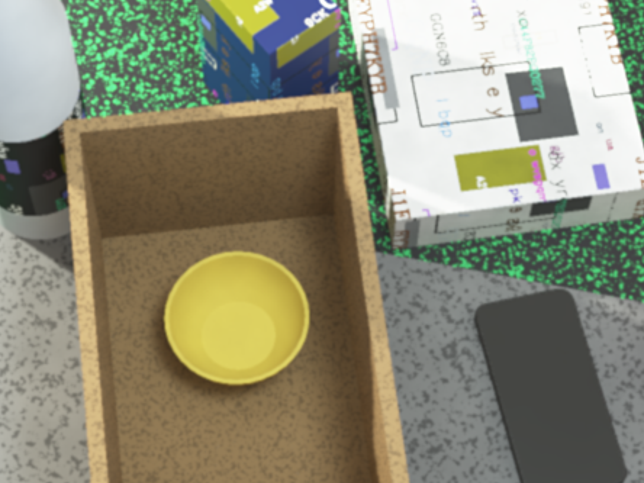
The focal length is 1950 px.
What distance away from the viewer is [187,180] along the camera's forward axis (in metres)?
1.428

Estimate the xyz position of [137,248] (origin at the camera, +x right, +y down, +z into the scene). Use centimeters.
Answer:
(-14.1, 0.6, 149.3)

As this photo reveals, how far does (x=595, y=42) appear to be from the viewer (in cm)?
152.1

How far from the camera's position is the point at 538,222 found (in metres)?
1.493

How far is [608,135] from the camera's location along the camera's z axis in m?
1.485

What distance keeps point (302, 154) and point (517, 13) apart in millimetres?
236

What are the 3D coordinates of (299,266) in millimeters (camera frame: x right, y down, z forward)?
(-17, 19, 1488)

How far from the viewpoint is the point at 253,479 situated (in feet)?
4.637

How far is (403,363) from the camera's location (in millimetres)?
1457

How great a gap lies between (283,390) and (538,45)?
0.338 meters

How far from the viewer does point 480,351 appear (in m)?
1.462

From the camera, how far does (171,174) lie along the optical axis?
4.650 feet
